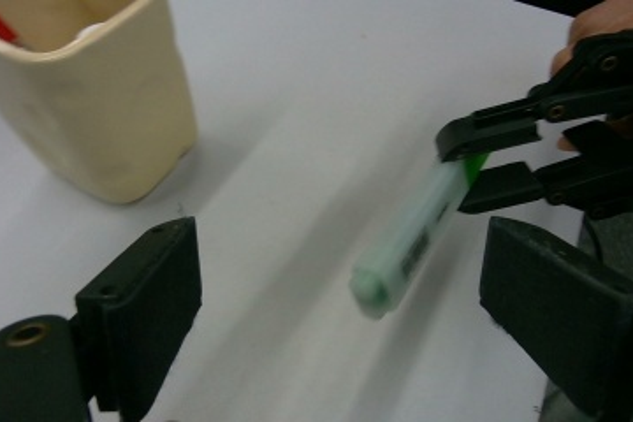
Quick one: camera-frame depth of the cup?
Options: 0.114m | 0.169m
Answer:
0.169m
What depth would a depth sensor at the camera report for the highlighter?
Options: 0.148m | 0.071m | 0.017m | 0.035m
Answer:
0.148m
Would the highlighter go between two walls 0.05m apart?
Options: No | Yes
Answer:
Yes
